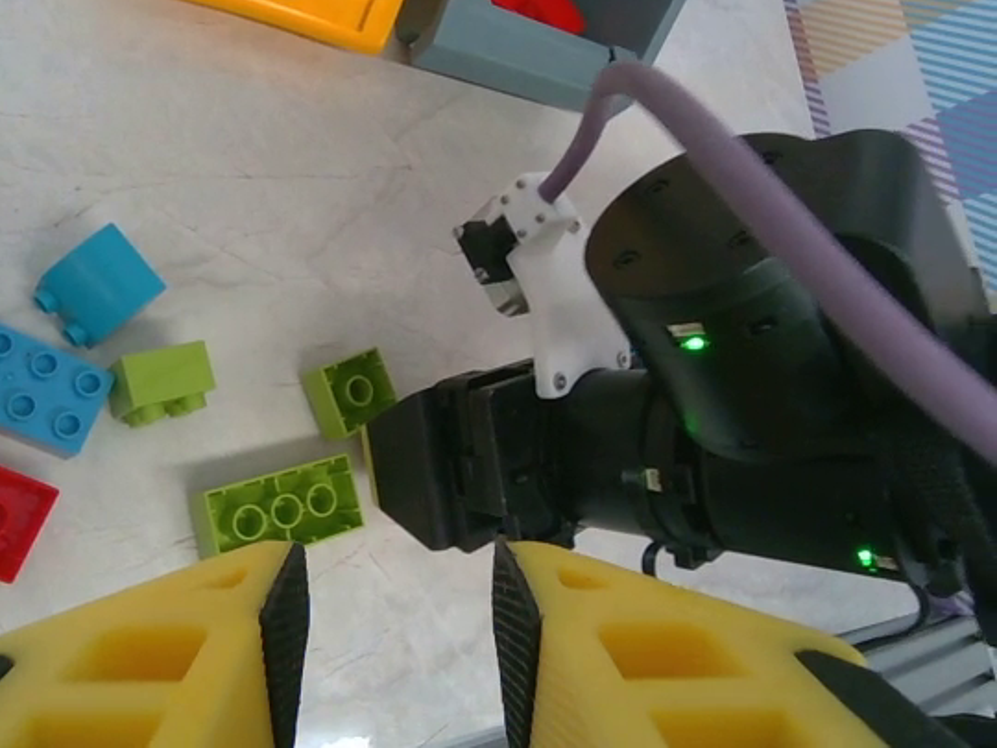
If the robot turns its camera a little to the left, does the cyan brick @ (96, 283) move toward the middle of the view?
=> yes
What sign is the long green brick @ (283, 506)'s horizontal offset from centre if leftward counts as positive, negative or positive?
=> positive
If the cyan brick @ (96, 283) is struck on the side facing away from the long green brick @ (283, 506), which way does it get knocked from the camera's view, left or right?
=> right
